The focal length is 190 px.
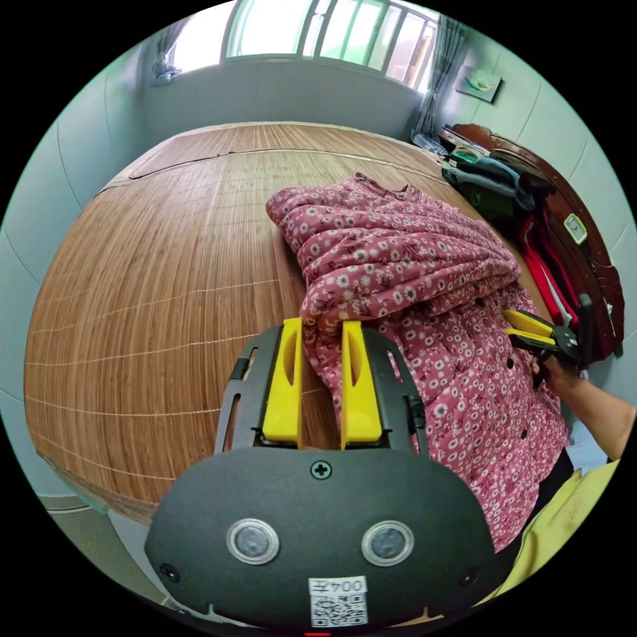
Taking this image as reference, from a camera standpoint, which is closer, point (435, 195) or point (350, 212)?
point (350, 212)

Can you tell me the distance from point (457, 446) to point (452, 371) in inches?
3.01

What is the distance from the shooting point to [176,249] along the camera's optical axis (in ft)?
0.692

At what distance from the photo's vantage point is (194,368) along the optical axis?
156 mm

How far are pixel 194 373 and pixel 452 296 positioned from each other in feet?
0.926

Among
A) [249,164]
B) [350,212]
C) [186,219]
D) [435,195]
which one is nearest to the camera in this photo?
[350,212]

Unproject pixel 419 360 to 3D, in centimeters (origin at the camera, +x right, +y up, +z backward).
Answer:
(9.7, -3.5, -16.7)

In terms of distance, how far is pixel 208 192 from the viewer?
0.279m

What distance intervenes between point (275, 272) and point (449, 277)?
194 millimetres

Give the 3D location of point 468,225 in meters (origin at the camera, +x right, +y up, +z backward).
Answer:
(0.254, 0.170, -0.233)

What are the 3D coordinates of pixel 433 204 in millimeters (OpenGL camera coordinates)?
(274, 292, -349)

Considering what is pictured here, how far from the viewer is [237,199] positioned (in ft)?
0.904

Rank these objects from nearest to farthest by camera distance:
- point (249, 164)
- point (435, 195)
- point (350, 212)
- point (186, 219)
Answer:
point (350, 212)
point (186, 219)
point (249, 164)
point (435, 195)

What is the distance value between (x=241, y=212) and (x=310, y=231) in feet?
0.598

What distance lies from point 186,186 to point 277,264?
0.344 meters

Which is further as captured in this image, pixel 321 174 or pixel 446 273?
pixel 321 174

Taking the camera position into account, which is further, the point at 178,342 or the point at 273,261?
the point at 273,261

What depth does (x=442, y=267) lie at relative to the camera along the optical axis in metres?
0.161

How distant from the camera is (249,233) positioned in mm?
242

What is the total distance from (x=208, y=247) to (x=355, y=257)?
20.7 cm

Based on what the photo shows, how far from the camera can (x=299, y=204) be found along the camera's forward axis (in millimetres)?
182

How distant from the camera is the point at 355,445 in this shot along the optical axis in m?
0.062

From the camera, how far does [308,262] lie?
0.164m
